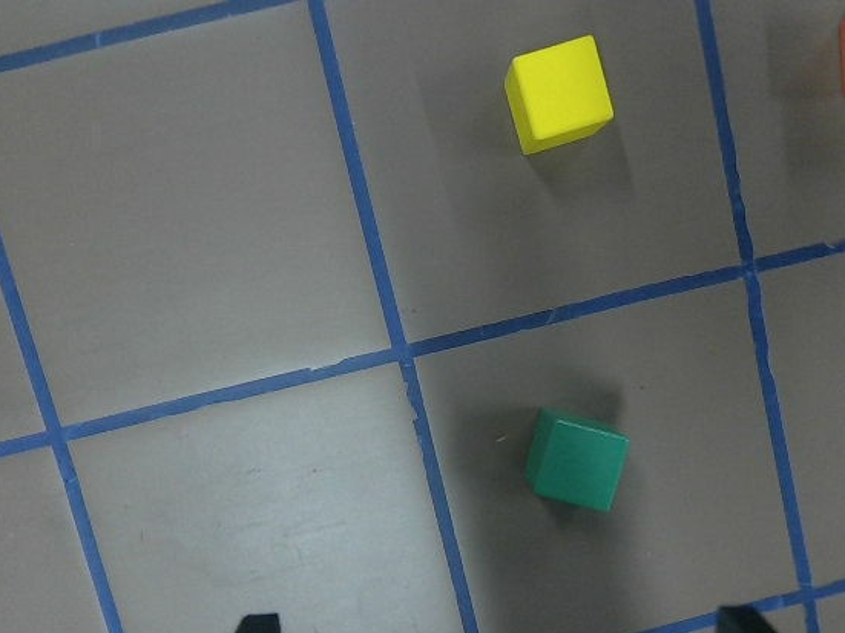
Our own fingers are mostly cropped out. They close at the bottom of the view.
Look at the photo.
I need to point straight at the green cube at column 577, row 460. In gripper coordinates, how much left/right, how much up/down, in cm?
Right: 7.2 cm, down: 3.0 cm.

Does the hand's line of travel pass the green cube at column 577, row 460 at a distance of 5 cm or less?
No.

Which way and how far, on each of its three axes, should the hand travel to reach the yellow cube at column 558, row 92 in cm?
Right: 5.6 cm, up: 19.0 cm, forward: 28.1 cm.

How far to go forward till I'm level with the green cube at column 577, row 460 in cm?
28.1 cm.

